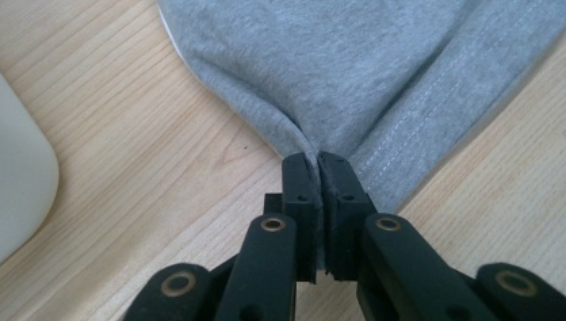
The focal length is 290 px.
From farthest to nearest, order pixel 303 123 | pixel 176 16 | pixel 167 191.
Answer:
pixel 176 16, pixel 167 191, pixel 303 123

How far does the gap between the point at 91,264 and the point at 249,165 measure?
76 millimetres

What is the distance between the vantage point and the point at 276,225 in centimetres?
7.1

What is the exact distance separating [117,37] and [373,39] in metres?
0.134

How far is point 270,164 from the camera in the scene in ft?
0.411

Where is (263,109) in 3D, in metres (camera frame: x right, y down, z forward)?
(-0.007, -0.019, 0.110)

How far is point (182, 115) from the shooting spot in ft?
0.450

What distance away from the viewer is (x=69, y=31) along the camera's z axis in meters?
0.164

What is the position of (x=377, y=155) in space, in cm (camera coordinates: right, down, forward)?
(3.2, -0.2, 10.0)

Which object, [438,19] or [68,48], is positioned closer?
[438,19]

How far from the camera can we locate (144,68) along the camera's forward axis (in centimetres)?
14.9

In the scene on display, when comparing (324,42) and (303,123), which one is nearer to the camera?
(303,123)

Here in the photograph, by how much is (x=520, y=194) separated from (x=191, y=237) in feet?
0.427

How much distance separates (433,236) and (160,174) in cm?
11.5

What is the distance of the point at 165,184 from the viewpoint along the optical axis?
0.127 meters

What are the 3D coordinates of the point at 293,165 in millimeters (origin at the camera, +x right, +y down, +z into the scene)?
(3, 2, 91)

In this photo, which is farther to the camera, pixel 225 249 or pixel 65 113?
pixel 65 113

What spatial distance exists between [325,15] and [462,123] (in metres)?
0.078

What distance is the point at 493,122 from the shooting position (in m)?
0.115

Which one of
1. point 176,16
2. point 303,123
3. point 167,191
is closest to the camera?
point 303,123

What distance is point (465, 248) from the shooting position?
10.9 cm

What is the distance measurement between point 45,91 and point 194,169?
0.098 meters

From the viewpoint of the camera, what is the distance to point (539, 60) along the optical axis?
124mm
